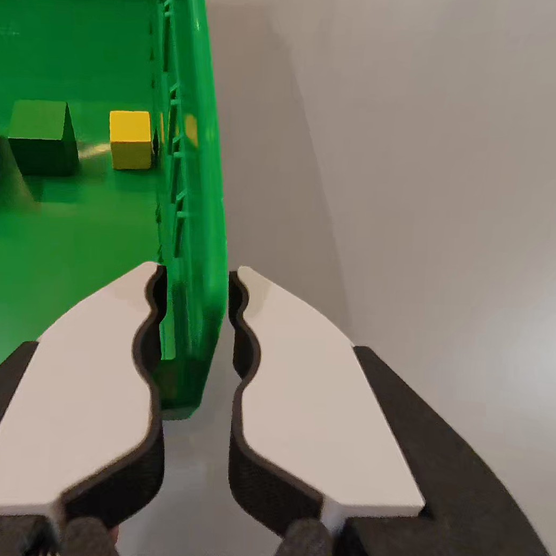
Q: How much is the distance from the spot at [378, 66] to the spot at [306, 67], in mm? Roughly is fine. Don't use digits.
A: forty-nine millimetres
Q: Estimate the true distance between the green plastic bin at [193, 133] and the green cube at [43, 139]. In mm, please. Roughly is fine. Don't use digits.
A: one hundred seven millimetres
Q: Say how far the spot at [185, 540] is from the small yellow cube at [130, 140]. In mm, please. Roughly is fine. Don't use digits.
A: one hundred seventy-eight millimetres
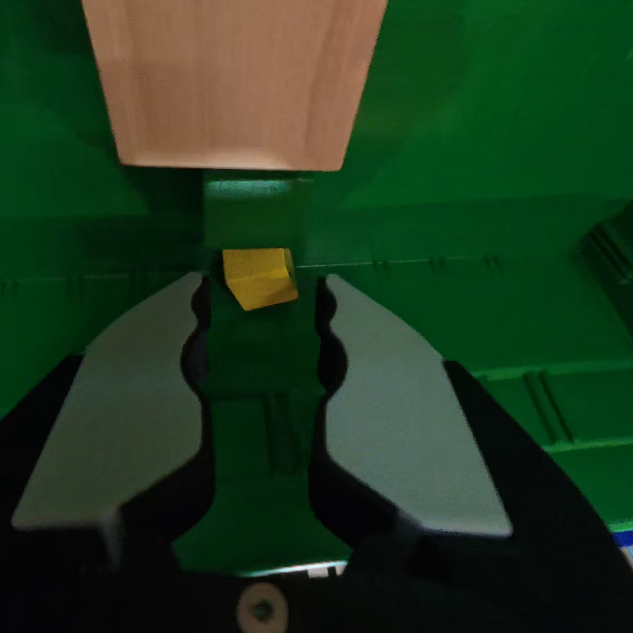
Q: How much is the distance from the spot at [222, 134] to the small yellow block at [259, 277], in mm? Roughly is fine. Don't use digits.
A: seventy-two millimetres
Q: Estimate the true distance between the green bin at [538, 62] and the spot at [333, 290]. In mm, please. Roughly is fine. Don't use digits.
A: seventy-seven millimetres
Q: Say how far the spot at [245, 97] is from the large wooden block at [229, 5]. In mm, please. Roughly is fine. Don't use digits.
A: thirteen millimetres
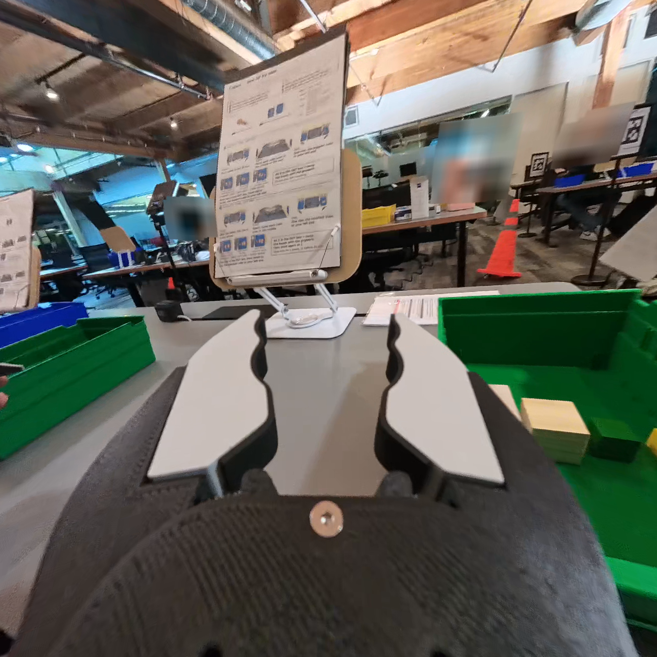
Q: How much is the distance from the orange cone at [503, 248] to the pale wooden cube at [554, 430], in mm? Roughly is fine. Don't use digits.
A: two thousand nine hundred ninety-eight millimetres
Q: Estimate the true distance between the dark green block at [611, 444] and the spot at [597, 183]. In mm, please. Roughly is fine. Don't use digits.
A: four thousand one hundred forty-nine millimetres
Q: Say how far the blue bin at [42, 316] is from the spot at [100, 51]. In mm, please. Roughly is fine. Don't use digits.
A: four thousand five hundred thirteen millimetres
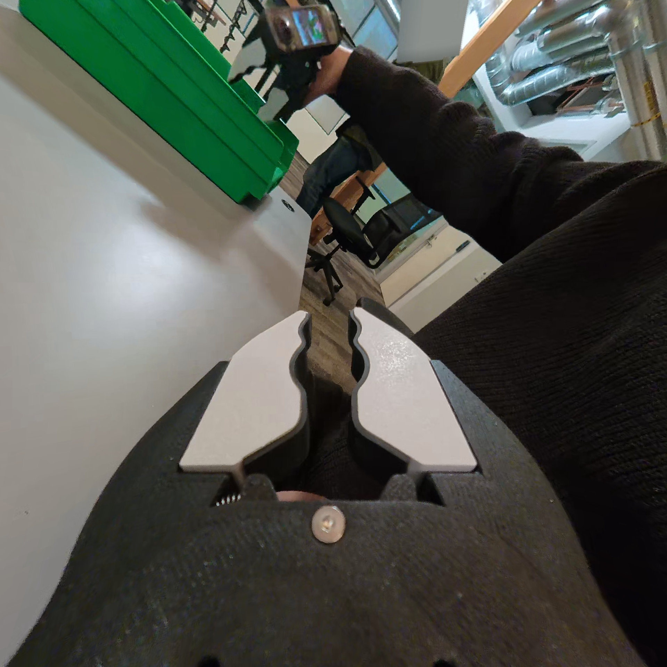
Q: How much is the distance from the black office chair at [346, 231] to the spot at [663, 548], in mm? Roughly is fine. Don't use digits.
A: one thousand nine hundred ninety-two millimetres
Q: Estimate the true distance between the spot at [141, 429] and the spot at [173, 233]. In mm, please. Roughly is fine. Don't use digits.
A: one hundred eighty-four millimetres
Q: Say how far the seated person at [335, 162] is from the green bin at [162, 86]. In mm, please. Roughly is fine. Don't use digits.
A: one thousand nine hundred eleven millimetres
